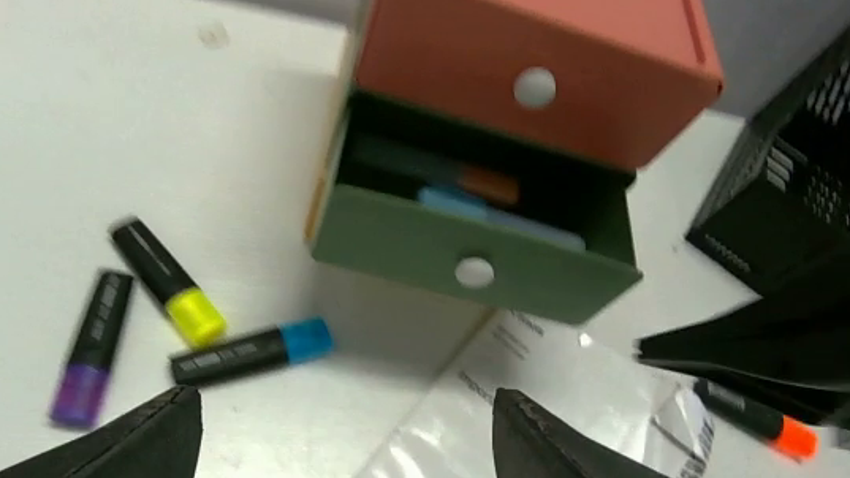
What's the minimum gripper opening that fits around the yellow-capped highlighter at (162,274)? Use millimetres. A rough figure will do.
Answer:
The physical width of the yellow-capped highlighter at (162,274) comes out to 26 mm.
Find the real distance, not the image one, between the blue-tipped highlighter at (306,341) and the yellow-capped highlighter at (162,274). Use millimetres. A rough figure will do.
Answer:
The 3D distance between the blue-tipped highlighter at (306,341) and the yellow-capped highlighter at (162,274) comes to 104 mm.
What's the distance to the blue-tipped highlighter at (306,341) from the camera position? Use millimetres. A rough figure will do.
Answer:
Seen from the camera, the blue-tipped highlighter at (306,341) lies at a depth of 416 mm.
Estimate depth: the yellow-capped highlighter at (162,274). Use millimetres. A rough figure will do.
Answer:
The yellow-capped highlighter at (162,274) is at a depth of 409 mm.
